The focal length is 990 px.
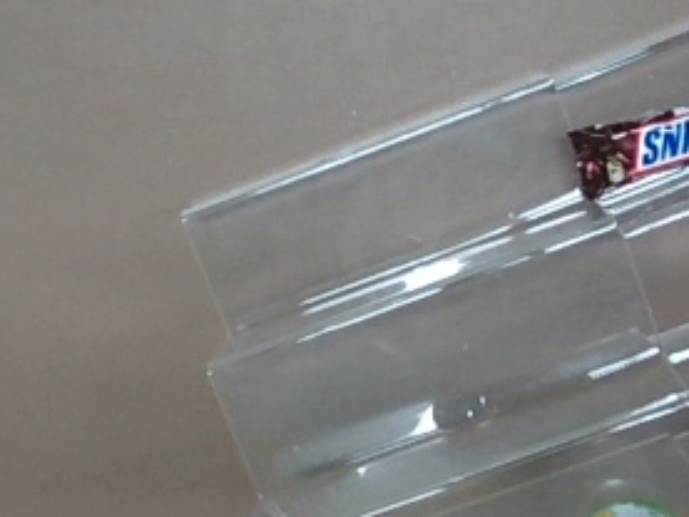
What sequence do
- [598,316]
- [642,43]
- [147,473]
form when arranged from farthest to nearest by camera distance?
[147,473], [642,43], [598,316]

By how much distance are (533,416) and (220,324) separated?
0.194m

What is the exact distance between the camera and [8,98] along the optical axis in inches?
23.37

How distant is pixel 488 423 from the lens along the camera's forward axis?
1.891 ft

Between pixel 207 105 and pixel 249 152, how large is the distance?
3.7cm

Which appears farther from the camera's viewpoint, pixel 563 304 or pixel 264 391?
pixel 264 391

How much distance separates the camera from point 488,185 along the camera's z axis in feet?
1.884

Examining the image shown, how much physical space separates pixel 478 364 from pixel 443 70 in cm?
17.1

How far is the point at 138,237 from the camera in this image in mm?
601

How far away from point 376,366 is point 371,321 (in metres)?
0.027

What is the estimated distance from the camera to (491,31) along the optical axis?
562 mm

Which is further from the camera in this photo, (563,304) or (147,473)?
(147,473)

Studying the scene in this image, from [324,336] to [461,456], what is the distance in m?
0.104

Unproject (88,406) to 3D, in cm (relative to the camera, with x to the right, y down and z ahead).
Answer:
(-15.5, 9.0, 62.1)

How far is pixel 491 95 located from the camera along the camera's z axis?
1.854 ft

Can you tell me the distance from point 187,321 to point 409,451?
0.505ft

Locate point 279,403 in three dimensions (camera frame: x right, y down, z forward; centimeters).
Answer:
(-3.7, 8.5, 58.3)

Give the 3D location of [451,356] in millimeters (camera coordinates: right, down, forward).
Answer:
(63, 57, 576)

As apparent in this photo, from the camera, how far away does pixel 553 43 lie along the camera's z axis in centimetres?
56.0

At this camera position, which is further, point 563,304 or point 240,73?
point 240,73

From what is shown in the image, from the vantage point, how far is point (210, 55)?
57.9cm

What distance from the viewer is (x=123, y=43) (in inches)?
22.91

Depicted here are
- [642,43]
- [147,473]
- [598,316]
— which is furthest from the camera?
[147,473]
